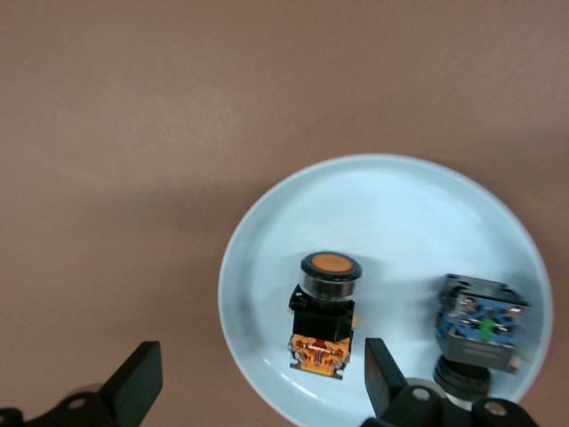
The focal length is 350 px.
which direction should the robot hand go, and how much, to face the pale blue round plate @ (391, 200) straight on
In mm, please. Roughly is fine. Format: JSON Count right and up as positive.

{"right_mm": 70, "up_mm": 69}

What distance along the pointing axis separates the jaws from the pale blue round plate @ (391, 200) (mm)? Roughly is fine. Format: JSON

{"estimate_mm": 38}

